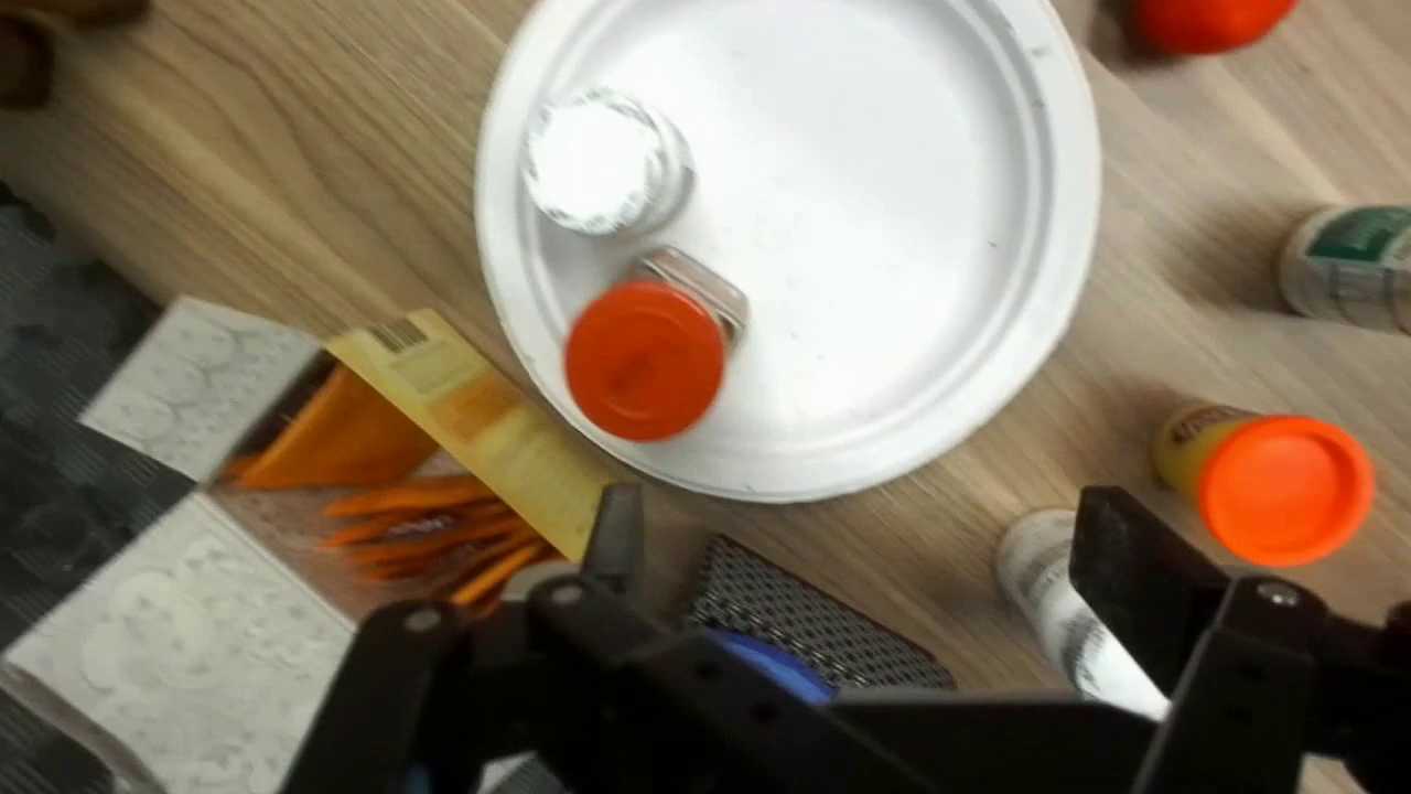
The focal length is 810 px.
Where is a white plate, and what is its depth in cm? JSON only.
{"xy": [884, 119], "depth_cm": 29.5}
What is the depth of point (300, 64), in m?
0.30
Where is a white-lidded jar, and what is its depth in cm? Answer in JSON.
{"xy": [610, 169], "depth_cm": 22.4}
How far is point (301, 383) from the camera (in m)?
0.25
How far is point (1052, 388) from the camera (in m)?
0.32
